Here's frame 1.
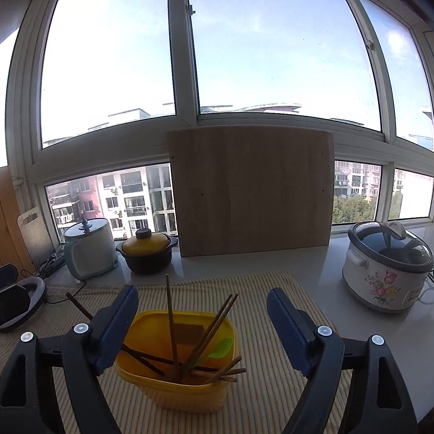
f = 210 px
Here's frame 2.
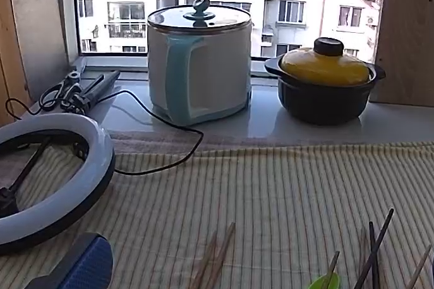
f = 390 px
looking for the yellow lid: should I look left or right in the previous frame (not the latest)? Left.
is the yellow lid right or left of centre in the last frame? Right.
